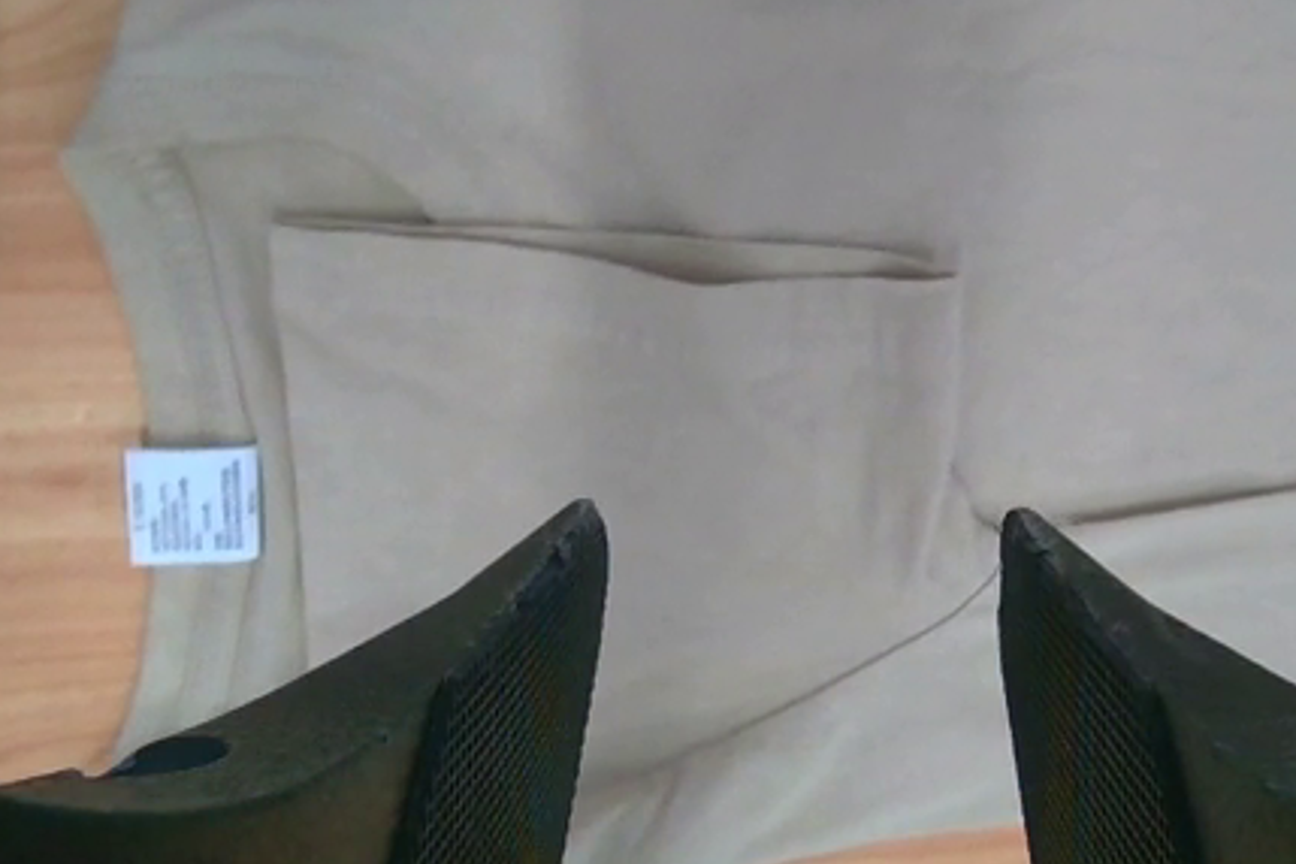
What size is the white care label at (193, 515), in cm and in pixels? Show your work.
True size ≈ 3.0 cm
Endpoints: (192, 449), (195, 564)
Size in the image = sqrt((195 - 192)^2 + (564 - 449)^2) = 115 px
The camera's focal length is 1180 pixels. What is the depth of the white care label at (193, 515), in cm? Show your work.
Depth = focal length * true size / size in the image = 1180 * 3.0 / 115 = 30.8 cm
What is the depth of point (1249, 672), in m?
0.094
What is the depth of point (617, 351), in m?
0.315
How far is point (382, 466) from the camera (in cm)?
31.1
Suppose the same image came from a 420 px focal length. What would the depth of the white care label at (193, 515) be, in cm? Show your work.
Depth = focal length * true size / size in the image = 420 * 3.0 / 115 = 11.0 cm
